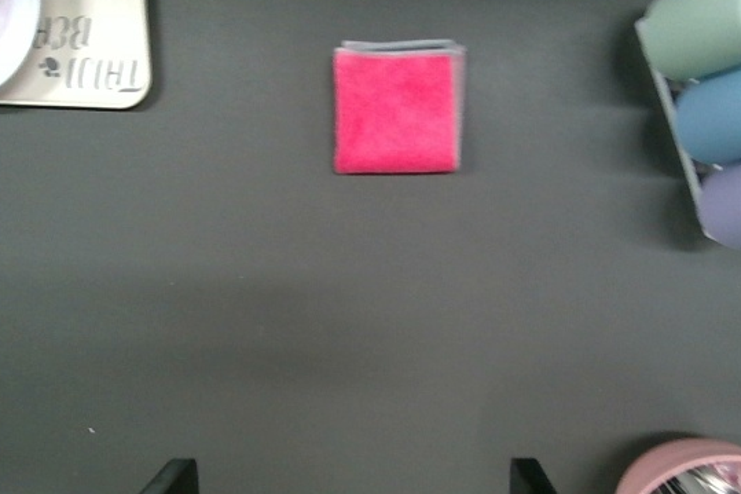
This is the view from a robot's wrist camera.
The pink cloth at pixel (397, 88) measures 11.9 centimetres across.
